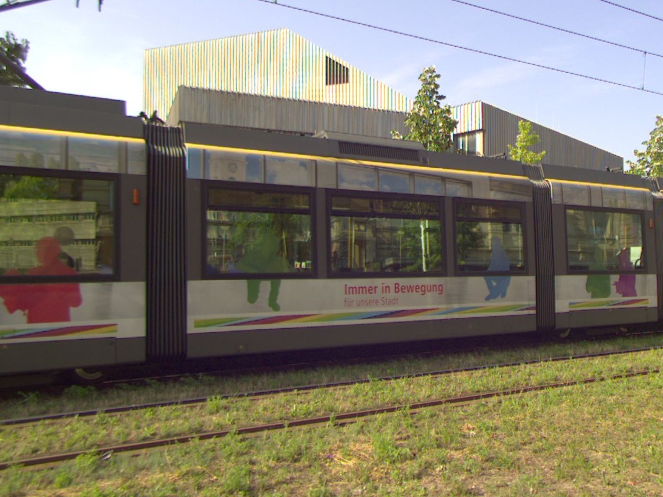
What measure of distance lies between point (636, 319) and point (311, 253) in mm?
7504

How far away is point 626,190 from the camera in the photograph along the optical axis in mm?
11688

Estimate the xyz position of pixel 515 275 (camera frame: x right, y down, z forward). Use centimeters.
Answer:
(326, 46, 1027)

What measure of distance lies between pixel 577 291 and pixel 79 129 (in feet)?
28.6

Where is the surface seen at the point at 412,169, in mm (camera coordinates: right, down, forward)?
(1314, -1219, 9495)

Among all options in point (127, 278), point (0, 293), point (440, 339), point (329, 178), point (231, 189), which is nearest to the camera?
point (0, 293)

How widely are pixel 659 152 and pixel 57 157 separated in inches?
742

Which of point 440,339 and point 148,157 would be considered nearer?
point 148,157

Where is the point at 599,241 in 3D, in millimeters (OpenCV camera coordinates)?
(5271, -125, 11223)

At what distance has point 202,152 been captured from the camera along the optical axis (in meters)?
8.13

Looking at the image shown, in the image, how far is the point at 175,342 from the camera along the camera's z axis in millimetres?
7866

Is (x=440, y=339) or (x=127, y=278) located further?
(x=440, y=339)

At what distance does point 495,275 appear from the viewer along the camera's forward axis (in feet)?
33.1

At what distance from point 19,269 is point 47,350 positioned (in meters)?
0.96

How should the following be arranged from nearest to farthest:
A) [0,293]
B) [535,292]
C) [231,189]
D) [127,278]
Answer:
[0,293] < [127,278] < [231,189] < [535,292]

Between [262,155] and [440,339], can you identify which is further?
[440,339]

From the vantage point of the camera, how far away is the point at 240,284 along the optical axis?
829cm

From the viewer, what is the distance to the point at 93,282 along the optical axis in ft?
24.6

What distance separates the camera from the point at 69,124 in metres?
7.66

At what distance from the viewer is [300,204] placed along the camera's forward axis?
1049 centimetres

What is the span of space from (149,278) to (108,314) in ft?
2.05

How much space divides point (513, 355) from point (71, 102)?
284 inches

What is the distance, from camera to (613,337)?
10983mm
